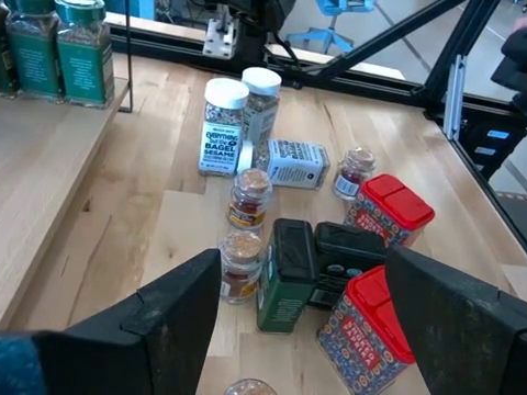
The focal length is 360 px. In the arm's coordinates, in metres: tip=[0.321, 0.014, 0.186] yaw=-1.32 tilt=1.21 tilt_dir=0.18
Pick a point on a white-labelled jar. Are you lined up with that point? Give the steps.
White-labelled jar: at (298, 162)
Going straight down, the gripper lands: below the picture
Gap right in the picture ~ 0.051 m
Gap up in the picture ~ 0.273 m
Picture right, in the arm's axes = (cos(yaw), sin(yaw)) = (cos(-1.32), sin(-1.32)) = (0.248, -0.969)
Picture up, in the arm's axes = (-sin(yaw), cos(yaw)) = (0.969, 0.248)
Move = gap right * picture right + gap up * picture up = 0.051 * (0.248, -0.969) + 0.273 * (0.969, 0.248) = (0.277, 0.018) m
New position = tip + move = (0.321, 0.014) + (0.277, 0.018) = (0.598, 0.032) m
Length of the move = sqrt(0.277**2 + 0.018**2) = 0.278 m
Lined up (within 0.02 m)? 0.278 >= 0.02, so no
